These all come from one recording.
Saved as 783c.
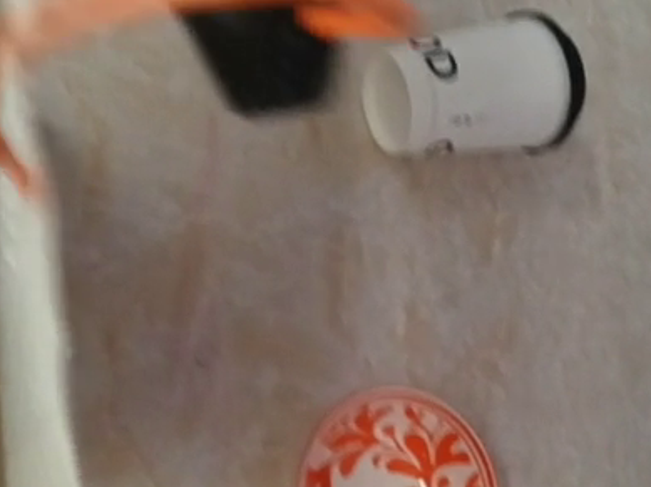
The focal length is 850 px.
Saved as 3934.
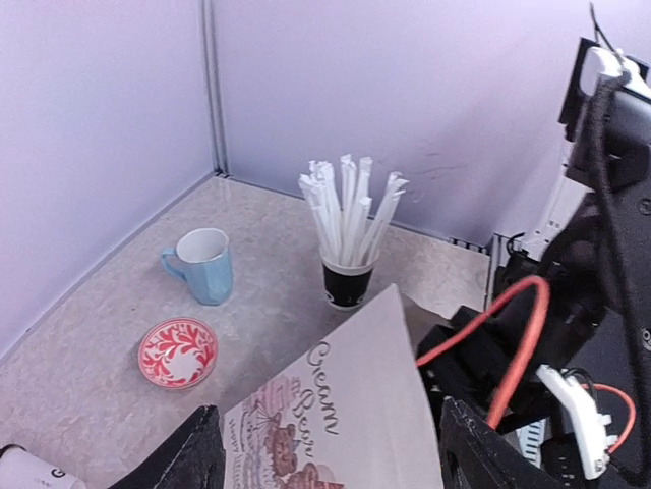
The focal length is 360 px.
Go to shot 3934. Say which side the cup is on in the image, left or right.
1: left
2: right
1
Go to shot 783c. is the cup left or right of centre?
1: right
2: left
1
